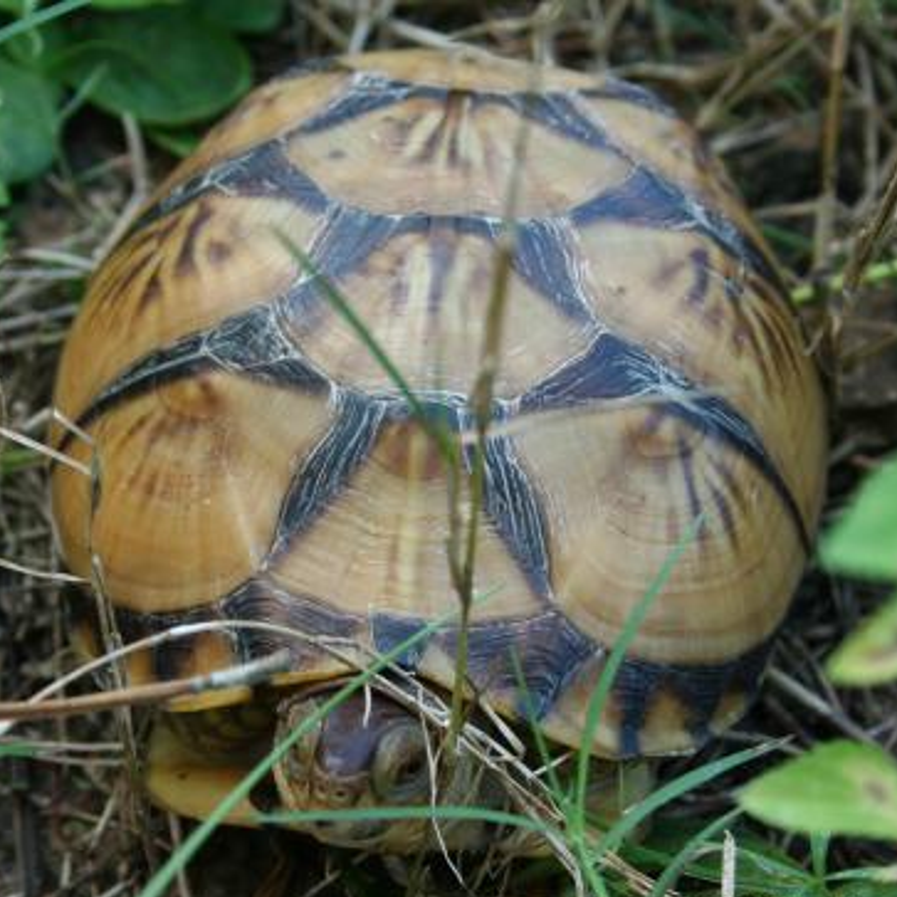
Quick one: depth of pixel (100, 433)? approximately 40.6 cm
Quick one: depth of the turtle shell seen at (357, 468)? approximately 37.1 cm
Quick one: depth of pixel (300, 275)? approximately 39.5 cm
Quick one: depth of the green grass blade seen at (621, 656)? approximately 35.4 cm
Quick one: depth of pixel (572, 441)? approximately 37.7 cm
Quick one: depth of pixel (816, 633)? approximately 44.8 cm
